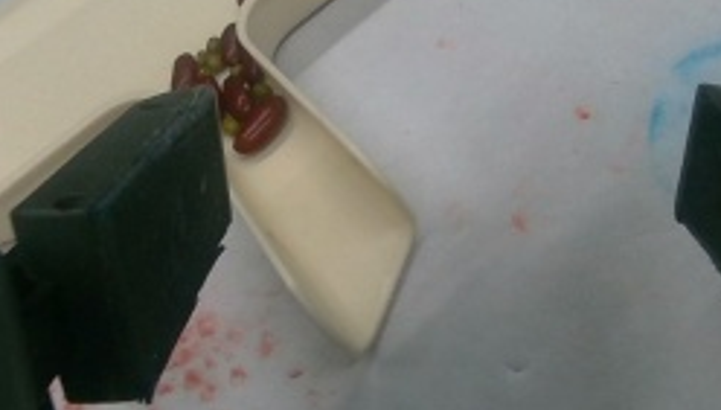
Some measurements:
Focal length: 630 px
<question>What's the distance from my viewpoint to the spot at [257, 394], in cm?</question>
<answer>Depth: 13.5 centimetres.</answer>
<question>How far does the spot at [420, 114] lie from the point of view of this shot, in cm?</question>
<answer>Somewhere near 15.0 centimetres.</answer>
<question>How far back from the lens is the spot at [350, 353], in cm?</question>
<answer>I'd estimate 13.1 centimetres.</answer>
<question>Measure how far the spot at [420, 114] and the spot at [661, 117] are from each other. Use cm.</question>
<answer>Looks like 5.4 centimetres.</answer>
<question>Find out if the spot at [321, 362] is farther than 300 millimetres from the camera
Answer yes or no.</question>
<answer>No</answer>
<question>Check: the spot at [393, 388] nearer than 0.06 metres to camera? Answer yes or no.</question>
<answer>No</answer>
